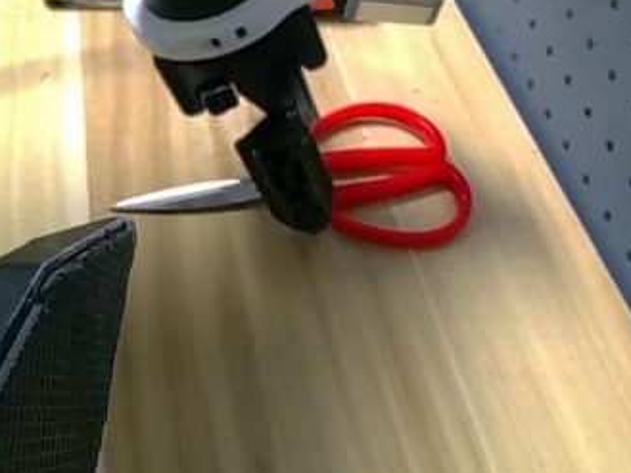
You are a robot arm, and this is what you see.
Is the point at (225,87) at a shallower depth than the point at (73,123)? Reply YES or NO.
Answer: YES
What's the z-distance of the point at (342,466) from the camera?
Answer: 27.5 cm
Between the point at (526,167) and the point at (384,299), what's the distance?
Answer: 13.2 cm
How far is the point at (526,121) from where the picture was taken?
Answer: 43.3 cm
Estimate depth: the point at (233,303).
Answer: 30.7 cm
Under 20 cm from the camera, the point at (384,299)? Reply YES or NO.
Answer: NO
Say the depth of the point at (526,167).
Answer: 40.6 cm
